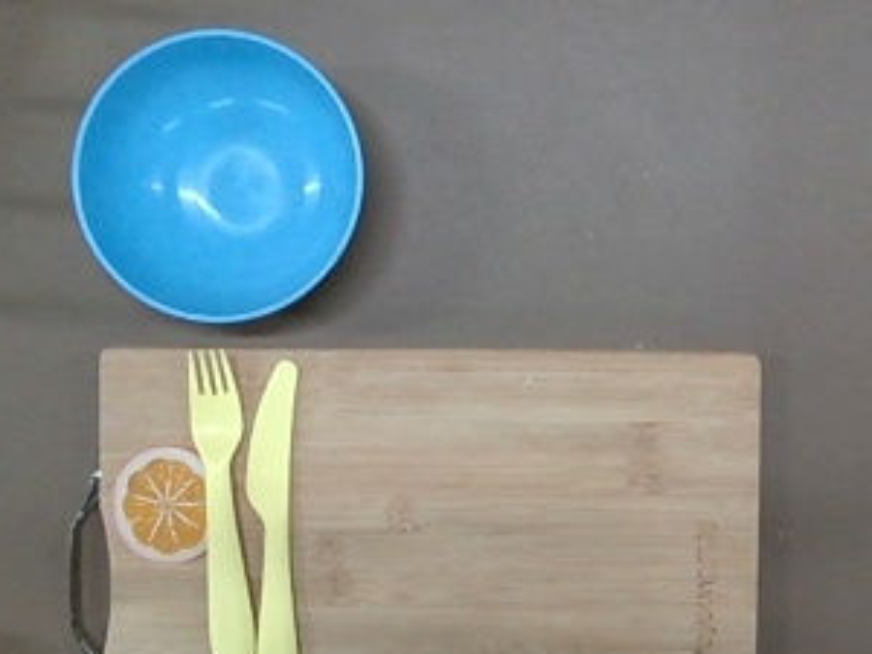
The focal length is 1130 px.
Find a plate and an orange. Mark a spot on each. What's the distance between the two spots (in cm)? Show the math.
Plate: pixel (219, 164), depth: about 55.6 cm
Orange: pixel (155, 507), depth: about 55.8 cm
Gap in the image plane: about 17.3 cm
Depth gap = 55.8 - 55.6 = 0.2 cm
Total distance = sqrt(gap in the image plane^2 + depth gap^2) = sqrt(17.3^2 + 0.2^2) = 17.3 cm
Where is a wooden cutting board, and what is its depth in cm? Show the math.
Position in the image: (530, 521)
Edge pixels: (112, 581), (754, 588)
Size in pixels = sqrt((754 - 112)^2 + (588 - 581)^2) = 642 px
Actual size: about 32.1 cm
Depth = focal length * actual size / size in pixels = 1130 * 32.1 / 642 = 56.5 cm
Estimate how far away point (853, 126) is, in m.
0.572
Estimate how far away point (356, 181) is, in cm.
52.6
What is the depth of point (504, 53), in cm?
57.0
